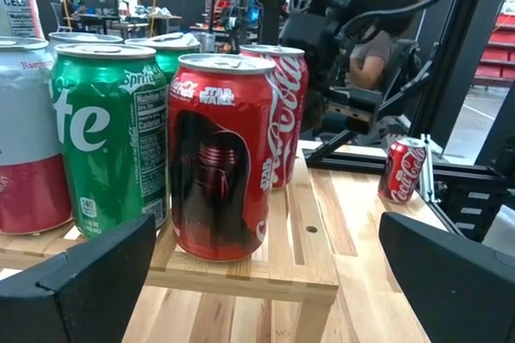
What would the red Coca-Cola can @ column 406, row 157 measure tip to tip?
=> It measures roughly 13 cm.
how wide the red Coca-Cola can @ column 406, row 157 is?
=> Close to 6 cm.
Measure the straight-line distance from the green beverage can @ column 175, row 44 to the red Coca-Cola can @ column 406, row 157.
=> About 51 cm, straight-line.
